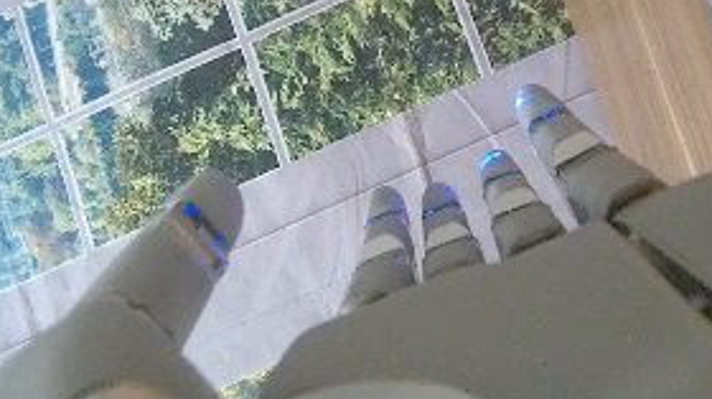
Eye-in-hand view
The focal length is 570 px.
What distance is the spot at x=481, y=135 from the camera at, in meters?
I'd say 0.491 m.

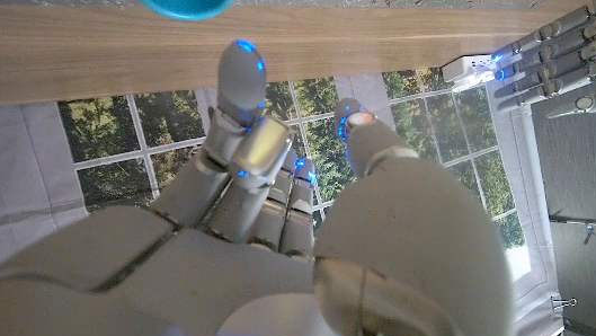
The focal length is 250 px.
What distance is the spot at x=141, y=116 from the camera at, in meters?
I'd say 0.515 m.

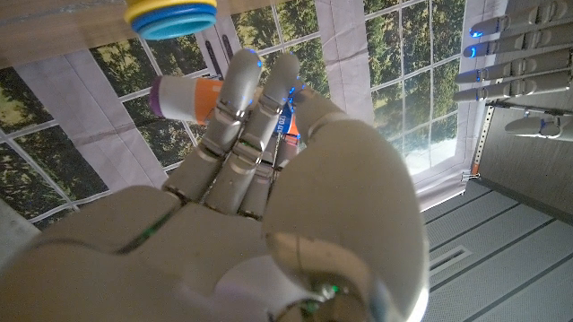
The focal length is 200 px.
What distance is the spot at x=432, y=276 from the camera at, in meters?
I'd say 1.276 m.

